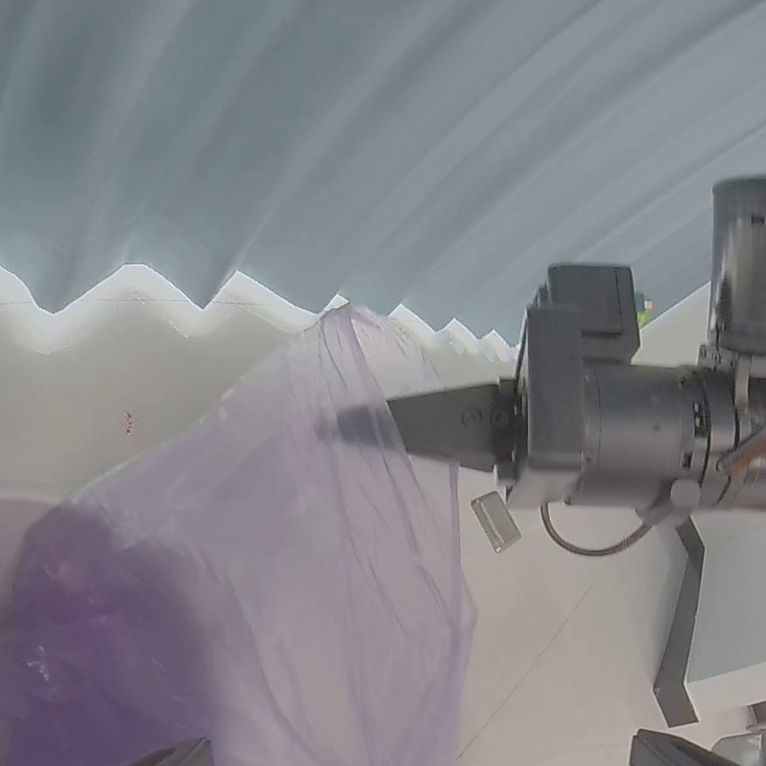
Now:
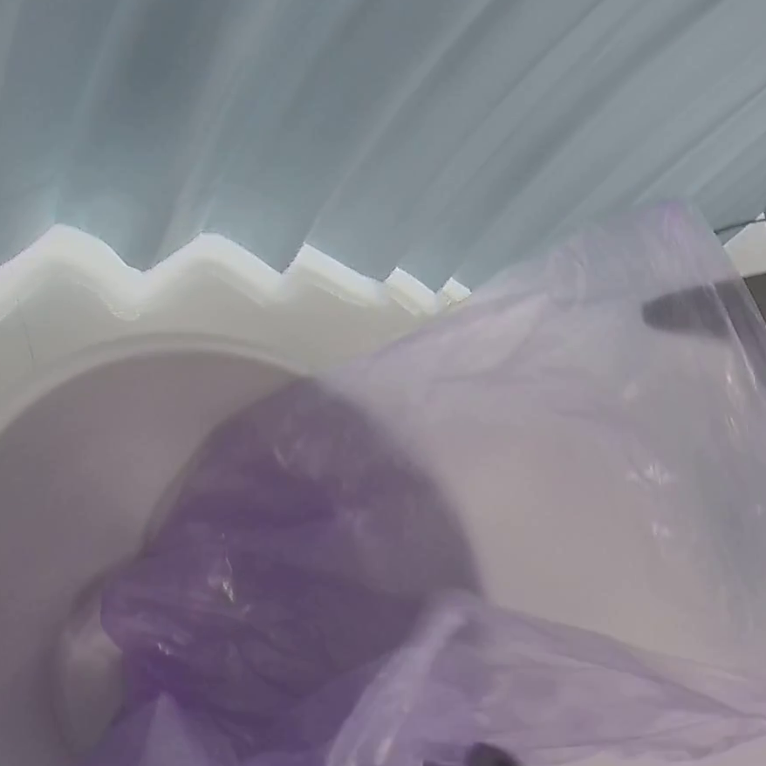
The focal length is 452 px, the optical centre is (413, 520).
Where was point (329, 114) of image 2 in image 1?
[250, 148]
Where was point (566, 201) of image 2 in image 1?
[525, 234]
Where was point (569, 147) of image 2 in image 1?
[527, 180]
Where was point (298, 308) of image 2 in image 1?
[225, 338]
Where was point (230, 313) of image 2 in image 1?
[145, 349]
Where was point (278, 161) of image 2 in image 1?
[201, 194]
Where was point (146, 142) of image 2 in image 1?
[51, 188]
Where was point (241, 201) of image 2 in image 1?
[165, 233]
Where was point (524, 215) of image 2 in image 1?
[478, 246]
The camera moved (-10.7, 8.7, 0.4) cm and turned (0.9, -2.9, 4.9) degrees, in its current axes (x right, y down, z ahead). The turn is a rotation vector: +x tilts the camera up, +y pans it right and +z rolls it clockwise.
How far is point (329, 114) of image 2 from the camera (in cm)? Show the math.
In image 1: (250, 148)
Lens distortion: too large to triangulate
Estimated depth ~ 45.0 cm
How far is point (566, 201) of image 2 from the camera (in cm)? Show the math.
In image 1: (525, 234)
Lens distortion: too large to triangulate
Estimated depth ~ 82.5 cm
